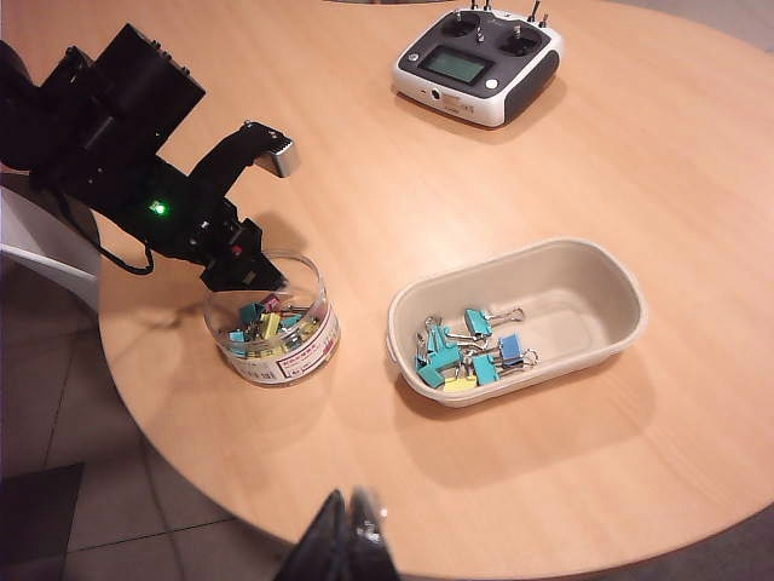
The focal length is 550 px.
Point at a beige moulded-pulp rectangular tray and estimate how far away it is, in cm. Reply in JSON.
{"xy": [605, 303], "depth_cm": 44.6}
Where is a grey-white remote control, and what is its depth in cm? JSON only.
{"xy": [480, 67], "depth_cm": 63.7}
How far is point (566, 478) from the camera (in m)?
0.385
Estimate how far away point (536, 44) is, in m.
0.636
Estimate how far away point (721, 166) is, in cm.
54.8
